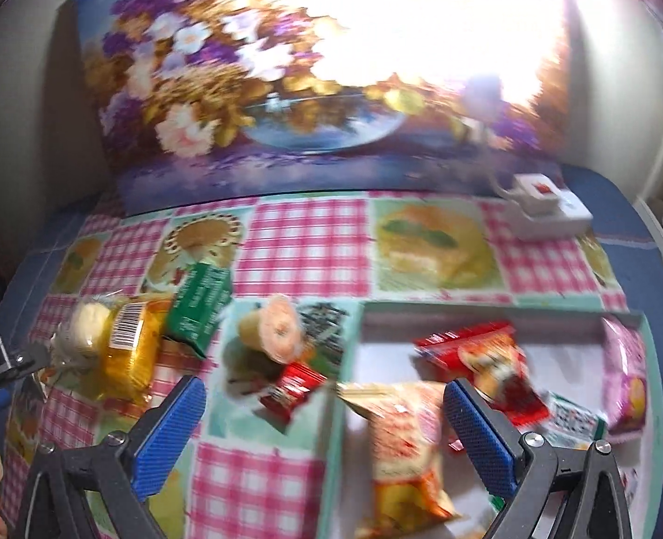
Q: Which lies at the greater depth: the shallow tray located at (338, 432) or the peach-coloured round snack located at (278, 331)?
[a] the peach-coloured round snack
[b] the shallow tray
A: a
Q: What depth would a depth sensor at the camera report for the spot at pixel (463, 240)?
[a] 25.5 centimeters
[b] 54.0 centimeters
[c] 114.6 centimeters
A: a
Q: How far away from the viewer does the small red packet located at (296, 387) sit?
[a] 38.6 centimeters
[b] 17.9 centimeters
A: b
Q: Compare the depth of the spot at pixel (560, 314) and the spot at pixel (122, 211); which is closer to the camera?
[a] the spot at pixel (560, 314)
[b] the spot at pixel (122, 211)
A: a
Q: Depth of the spot at pixel (100, 155) minus depth of the spot at pixel (82, 246)?
[a] 2.6 centimeters
[b] 5.5 centimeters
[c] 1.2 centimeters
A: b
